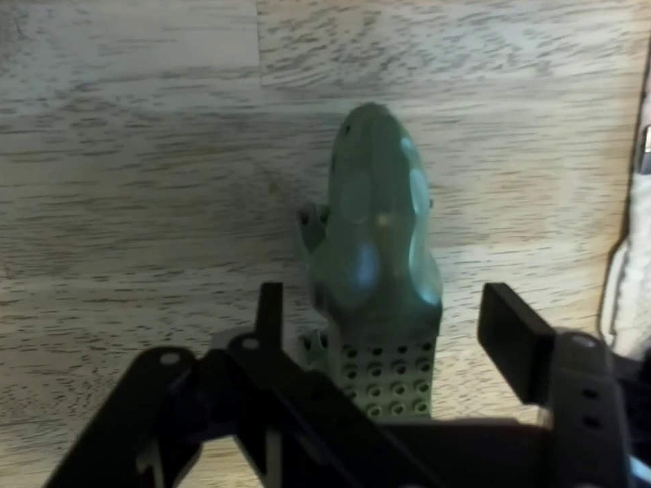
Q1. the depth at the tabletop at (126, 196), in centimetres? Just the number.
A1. 17.4

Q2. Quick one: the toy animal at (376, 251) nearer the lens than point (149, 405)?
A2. no

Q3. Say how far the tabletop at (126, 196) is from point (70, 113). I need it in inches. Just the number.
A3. 1.3

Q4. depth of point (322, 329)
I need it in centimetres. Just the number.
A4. 20.7

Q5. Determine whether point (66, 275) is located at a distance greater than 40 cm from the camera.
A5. no

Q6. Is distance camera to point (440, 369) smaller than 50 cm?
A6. yes

